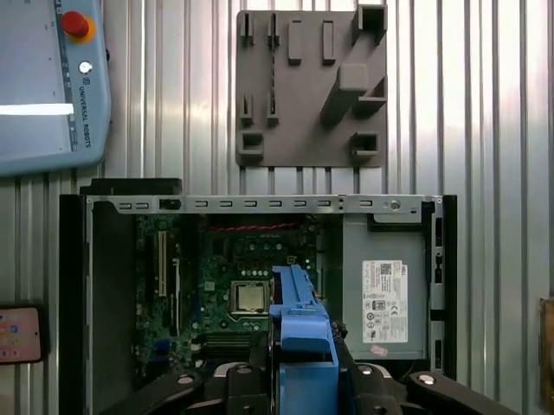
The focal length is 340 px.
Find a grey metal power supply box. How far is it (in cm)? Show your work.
Location: (382, 264)
Edge pixels: (60, 303), (454, 303)
Size in the image = 454 - 60 = 394 px
True size ≈ 35.6 cm
Distance from the camera = focal length * true size / size in the image = 340 * 35.6 / 394 = 30.7 cm
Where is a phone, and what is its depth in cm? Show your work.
Location: (20, 322)
Edge pixels: (21, 307), (21, 362)
Size in the image = 362 - 307 = 55 px
True size ≈ 7.6 cm
Distance from the camera = focal length * true size / size in the image = 340 * 7.6 / 55 = 47.0 cm
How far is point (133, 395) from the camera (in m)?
0.094
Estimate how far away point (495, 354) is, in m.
0.479
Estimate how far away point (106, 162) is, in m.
0.474
